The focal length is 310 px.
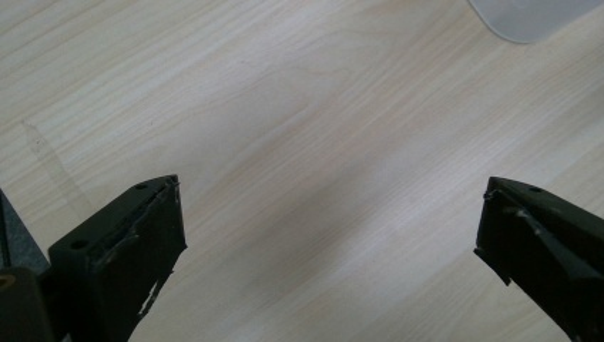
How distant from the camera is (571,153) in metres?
0.188

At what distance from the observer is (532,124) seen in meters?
0.189

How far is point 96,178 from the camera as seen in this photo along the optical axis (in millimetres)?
178

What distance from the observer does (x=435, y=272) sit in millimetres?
179

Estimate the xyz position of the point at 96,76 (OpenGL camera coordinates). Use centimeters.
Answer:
(-12.3, 5.7, -18.4)

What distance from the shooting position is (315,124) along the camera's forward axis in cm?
18.5

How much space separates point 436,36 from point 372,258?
14.3cm

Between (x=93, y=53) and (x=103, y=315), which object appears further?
(x=93, y=53)

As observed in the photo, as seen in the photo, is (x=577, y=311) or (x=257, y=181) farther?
(x=257, y=181)

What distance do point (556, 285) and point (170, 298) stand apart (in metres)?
0.174

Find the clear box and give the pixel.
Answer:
(527, 17)

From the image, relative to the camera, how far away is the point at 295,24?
0.191m

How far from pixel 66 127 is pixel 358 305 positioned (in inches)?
7.83

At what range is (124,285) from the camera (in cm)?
6.5

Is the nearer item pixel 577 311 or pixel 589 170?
pixel 577 311

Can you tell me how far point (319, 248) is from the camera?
17.8 cm

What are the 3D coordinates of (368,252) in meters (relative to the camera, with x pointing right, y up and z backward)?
(0.038, -0.047, -0.178)

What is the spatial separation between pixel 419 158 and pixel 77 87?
0.683 ft
